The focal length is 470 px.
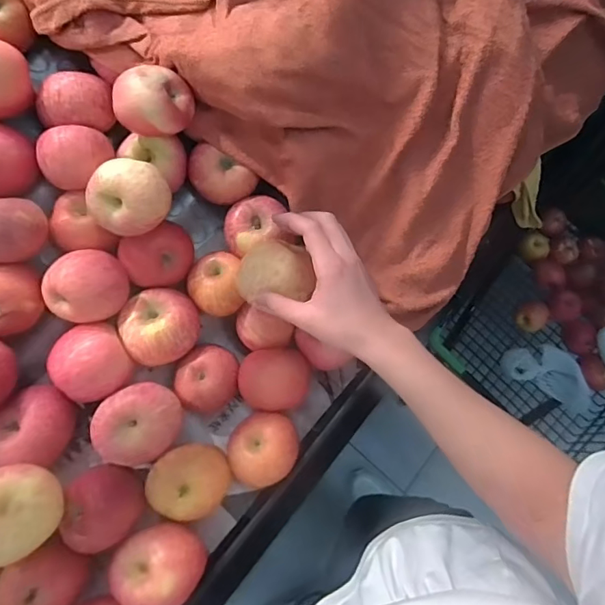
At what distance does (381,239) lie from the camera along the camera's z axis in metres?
0.517

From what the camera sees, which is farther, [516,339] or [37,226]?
[516,339]

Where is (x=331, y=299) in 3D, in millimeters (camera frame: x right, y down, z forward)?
(28, -5, 434)

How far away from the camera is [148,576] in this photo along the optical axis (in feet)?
1.574

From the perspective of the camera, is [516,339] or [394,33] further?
[516,339]

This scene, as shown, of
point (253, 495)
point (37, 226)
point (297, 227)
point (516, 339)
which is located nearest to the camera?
point (297, 227)

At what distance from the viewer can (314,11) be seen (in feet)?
1.522

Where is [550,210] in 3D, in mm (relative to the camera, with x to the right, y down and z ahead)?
(598, -224, 1048)

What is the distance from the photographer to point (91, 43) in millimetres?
481

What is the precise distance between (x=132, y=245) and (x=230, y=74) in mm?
211

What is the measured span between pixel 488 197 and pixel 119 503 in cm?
50.2

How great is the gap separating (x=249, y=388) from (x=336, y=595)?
215 mm

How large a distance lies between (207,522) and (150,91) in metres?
0.447

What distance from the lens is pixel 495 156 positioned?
1.651 feet

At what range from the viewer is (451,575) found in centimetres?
43.7

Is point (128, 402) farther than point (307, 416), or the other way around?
point (307, 416)

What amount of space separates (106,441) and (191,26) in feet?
1.459

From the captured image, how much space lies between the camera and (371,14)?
1.456ft

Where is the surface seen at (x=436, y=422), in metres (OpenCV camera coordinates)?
(0.124, 0.106, 0.433)

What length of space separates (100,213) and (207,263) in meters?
0.119

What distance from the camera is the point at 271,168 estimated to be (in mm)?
536

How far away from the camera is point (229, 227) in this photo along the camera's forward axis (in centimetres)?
54.3

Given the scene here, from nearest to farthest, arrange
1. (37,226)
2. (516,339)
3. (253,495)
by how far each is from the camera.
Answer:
1. (37,226)
2. (253,495)
3. (516,339)
